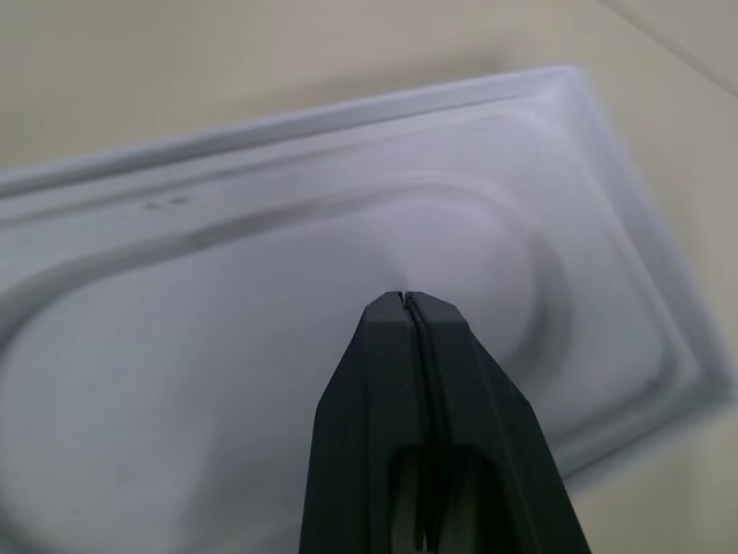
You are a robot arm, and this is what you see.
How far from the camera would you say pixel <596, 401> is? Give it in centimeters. 10.2 centimeters
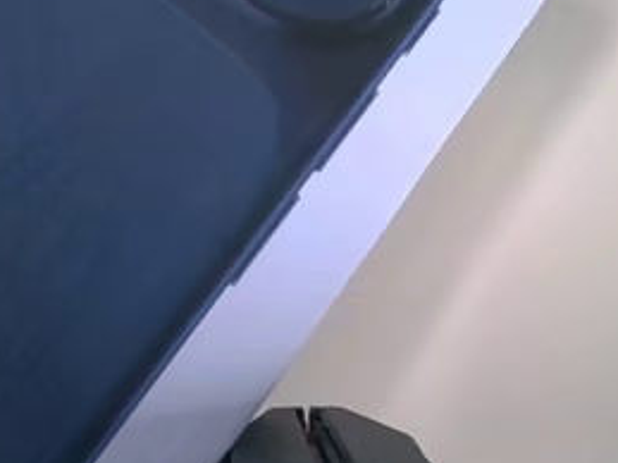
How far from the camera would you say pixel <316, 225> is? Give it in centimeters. 9.4 centimeters
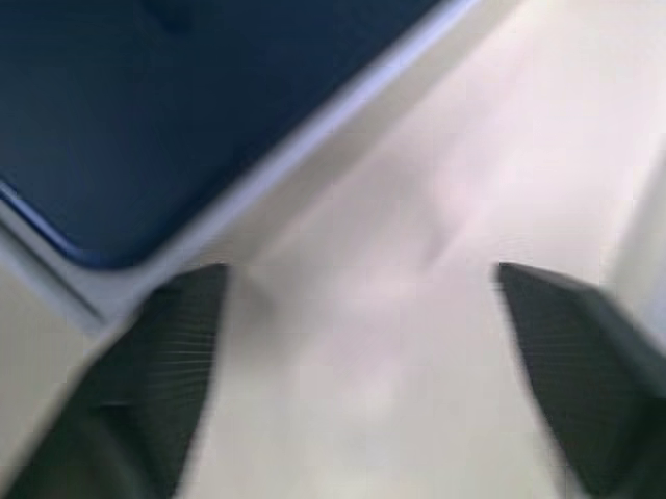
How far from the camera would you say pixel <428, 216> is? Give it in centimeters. 12.8 centimeters
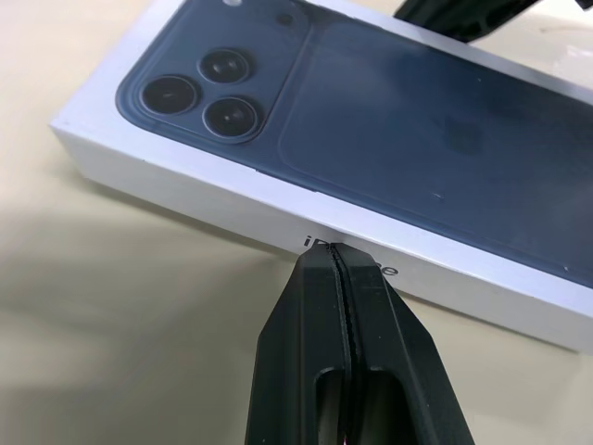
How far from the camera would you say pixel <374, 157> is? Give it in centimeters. 10.1 centimeters
